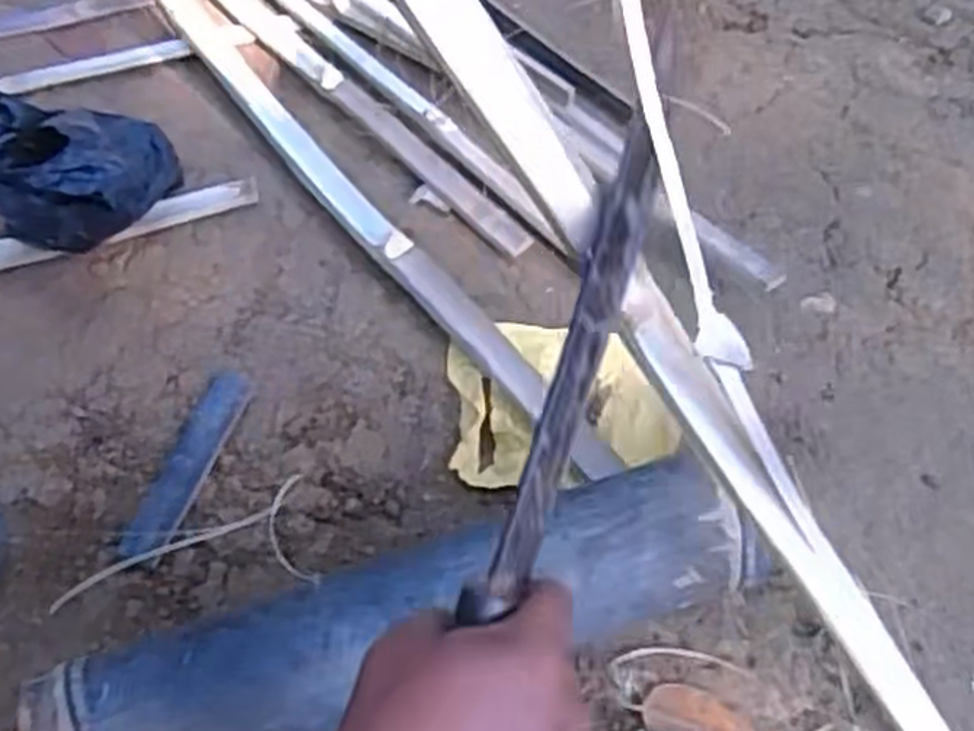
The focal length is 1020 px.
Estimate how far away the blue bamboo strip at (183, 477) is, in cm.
76.3
